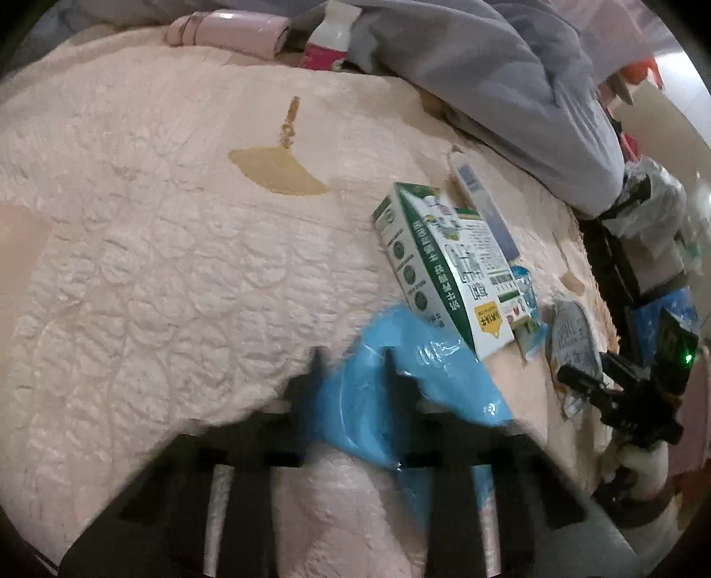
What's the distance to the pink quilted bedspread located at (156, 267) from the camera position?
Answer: 4.3 in
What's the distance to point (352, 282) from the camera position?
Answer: 6.2 in
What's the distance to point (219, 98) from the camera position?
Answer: 6.5 in
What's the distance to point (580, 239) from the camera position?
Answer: 13.3 in
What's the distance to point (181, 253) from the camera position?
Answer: 4.6 in
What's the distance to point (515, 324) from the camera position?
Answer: 6.3 in
